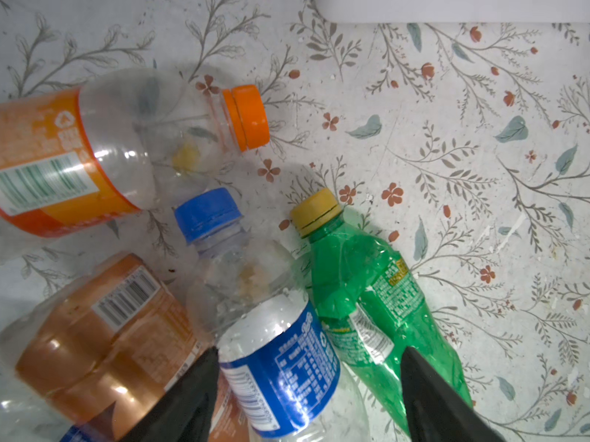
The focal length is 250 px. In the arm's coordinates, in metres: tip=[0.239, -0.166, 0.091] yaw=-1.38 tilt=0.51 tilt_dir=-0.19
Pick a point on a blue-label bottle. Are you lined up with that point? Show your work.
Blue-label bottle: at (280, 367)
Where the gripper would land: (295, 336)
Gap right in the picture ~ -0.008 m
Gap up in the picture ~ -0.012 m
Picture right, in the arm's axes = (cos(yaw), sin(yaw)) = (cos(-1.38), sin(-1.38)) = (0.190, -0.982)
Picture up, in the arm's axes = (-sin(yaw), cos(yaw)) = (0.982, 0.190)
Move = gap right * picture right + gap up * picture up = -0.008 * (0.190, -0.982) + (-0.012) * (0.982, 0.190) = (-0.013, 0.006) m
New position = tip + move = (0.239, -0.166) + (-0.013, 0.006) = (0.226, -0.160) m
Length of the move = sqrt((-0.013)**2 + 0.006**2) = 0.014 m
Lined up (within 0.02 m)? 0.014 < 0.02, so yes
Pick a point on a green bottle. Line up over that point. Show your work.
Green bottle: at (360, 291)
Where the gripper would land: (295, 336)
Gap right in the picture ~ 0.043 m
Gap up in the picture ~ 0.011 m
Picture right, in the arm's axes = (cos(yaw), sin(yaw)) = (cos(-1.38), sin(-1.38)) = (0.190, -0.982)
Picture up, in the arm's axes = (-sin(yaw), cos(yaw)) = (0.982, 0.190)
Move = gap right * picture right + gap up * picture up = 0.043 * (0.190, -0.982) + 0.011 * (0.982, 0.190) = (0.019, -0.040) m
New position = tip + move = (0.239, -0.166) + (0.019, -0.040) = (0.258, -0.206) m
Length of the move = sqrt(0.019**2 + (-0.040)**2) = 0.044 m
Lined up already (within 0.02 m)? 0.044 >= 0.02, so no
